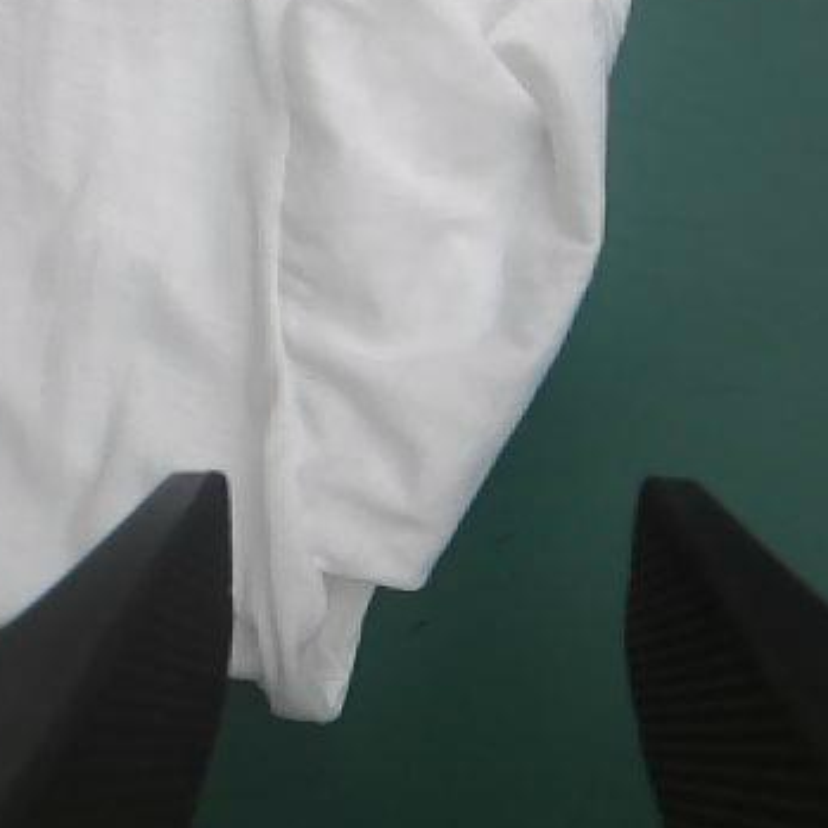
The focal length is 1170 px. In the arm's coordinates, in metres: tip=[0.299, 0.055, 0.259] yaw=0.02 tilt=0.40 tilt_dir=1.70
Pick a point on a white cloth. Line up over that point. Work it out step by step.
White cloth: pixel (131, 91)
Going straight down, the gripper lands at: (448, 411)
Offset right in the picture ~ -0.085 m
Offset up in the picture ~ 0.079 m
Picture right, in the arm's axes = (cos(yaw), sin(yaw)) = (cos(0.02), sin(0.02)) = (1.000, 0.020)
Picture up, in the arm's axes = (-sin(yaw), cos(yaw)) = (-0.020, 1.000)
Move = offset right * picture right + offset up * picture up = -0.085 * (1.000, 0.020) + 0.079 * (-0.020, 1.000) = (-0.087, 0.077) m
New position = tip + move = (0.299, 0.055) + (-0.087, 0.077) = (0.212, 0.132) m
Distance to move = sqrt((-0.087)**2 + 0.077**2) = 0.116 m
Lined up already (within 0.02 m)? 0.116 >= 0.02, so no
